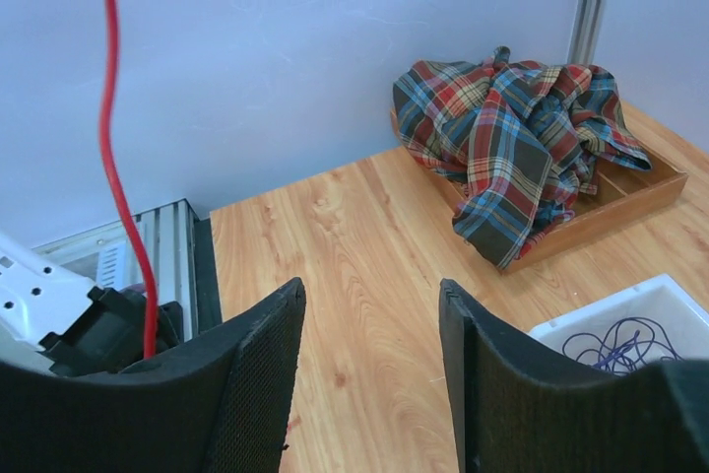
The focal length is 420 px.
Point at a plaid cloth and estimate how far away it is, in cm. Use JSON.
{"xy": [511, 127], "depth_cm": 47.1}
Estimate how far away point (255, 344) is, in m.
0.09
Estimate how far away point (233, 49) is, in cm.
56.5
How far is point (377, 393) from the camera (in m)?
0.43
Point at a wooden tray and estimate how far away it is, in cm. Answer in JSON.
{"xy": [635, 192], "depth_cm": 50.6}
